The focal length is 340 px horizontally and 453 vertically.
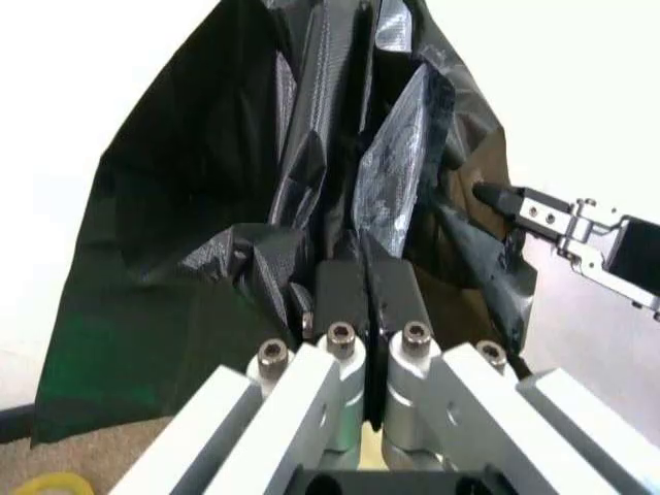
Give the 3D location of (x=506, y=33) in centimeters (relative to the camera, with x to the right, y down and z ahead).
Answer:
(22.5, -20.6, 42.1)

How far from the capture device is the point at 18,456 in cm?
42.7

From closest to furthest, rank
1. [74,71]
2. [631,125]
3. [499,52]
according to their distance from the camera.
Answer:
[74,71], [499,52], [631,125]

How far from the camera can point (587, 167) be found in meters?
0.613

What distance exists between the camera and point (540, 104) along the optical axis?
1.617 feet

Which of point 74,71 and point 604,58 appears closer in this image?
point 74,71

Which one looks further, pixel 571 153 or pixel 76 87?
pixel 571 153

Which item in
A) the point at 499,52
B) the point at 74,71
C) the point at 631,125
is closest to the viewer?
the point at 74,71

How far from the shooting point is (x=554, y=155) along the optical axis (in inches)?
21.95

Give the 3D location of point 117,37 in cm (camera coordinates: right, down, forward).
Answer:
(-17.7, -13.3, 27.5)

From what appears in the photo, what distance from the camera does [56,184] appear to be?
1.004 feet

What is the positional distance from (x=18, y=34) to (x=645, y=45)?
30.51 inches

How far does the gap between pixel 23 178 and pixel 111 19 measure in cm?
13.6

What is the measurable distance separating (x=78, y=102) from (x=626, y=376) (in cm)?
83.0

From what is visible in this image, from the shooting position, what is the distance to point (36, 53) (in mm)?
260

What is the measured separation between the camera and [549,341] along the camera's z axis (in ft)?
2.273

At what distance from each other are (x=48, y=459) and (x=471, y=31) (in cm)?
68.9

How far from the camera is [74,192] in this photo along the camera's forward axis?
1.034 ft

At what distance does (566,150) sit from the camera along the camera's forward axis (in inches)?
22.16

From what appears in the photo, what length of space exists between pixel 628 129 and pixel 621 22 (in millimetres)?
154

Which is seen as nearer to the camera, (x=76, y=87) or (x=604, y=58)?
(x=76, y=87)

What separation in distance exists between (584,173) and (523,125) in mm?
216

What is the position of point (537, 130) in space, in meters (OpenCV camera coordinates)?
(0.324, -0.139, 0.515)
